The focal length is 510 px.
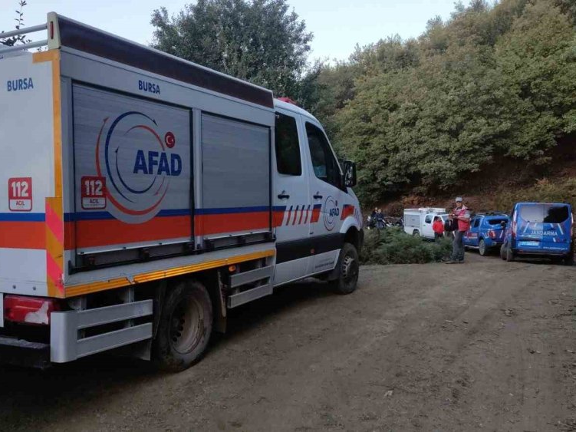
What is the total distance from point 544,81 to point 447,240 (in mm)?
15524

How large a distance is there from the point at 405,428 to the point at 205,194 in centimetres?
283

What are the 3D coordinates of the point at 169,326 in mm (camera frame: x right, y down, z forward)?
(-1108, 1035, 4719)

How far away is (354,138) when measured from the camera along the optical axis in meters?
33.3

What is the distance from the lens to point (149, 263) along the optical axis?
4.39 meters

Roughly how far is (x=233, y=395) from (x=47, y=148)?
8.17 ft

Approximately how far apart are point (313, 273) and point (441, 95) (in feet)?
77.9

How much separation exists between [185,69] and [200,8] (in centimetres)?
1123

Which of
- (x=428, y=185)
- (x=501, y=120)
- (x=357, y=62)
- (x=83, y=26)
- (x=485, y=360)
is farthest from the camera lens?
(x=357, y=62)

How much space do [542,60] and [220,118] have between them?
27231mm

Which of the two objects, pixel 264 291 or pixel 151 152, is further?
pixel 264 291

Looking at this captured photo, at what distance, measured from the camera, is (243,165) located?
226 inches

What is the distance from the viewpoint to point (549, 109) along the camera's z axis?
27.6 metres

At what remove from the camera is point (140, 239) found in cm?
433

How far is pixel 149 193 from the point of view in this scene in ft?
14.6

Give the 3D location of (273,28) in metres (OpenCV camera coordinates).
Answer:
(-0.44, -5.55, 14.92)

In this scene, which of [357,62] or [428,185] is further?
[357,62]

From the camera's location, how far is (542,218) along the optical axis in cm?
1491

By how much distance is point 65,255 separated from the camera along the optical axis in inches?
143

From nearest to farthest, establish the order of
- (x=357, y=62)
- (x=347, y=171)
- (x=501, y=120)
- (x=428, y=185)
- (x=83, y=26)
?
(x=83, y=26)
(x=347, y=171)
(x=501, y=120)
(x=428, y=185)
(x=357, y=62)

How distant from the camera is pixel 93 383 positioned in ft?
15.1

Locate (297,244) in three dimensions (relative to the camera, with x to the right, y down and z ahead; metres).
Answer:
(0.12, 0.39, 6.95)
